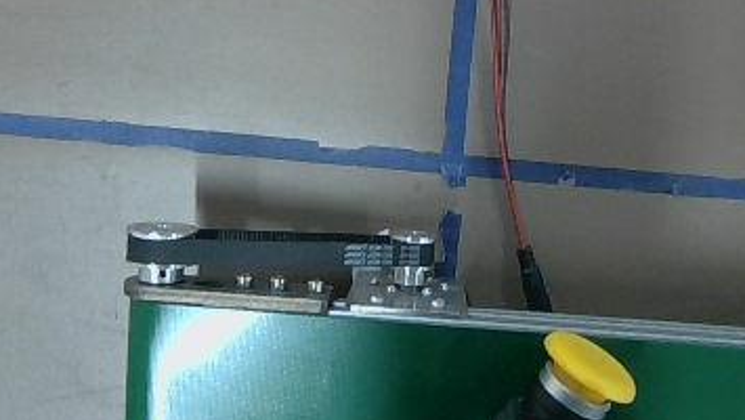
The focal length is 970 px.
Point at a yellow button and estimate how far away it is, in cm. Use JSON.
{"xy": [586, 368], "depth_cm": 35.6}
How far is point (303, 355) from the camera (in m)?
0.381
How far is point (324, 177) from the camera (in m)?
0.447
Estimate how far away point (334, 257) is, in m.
0.400
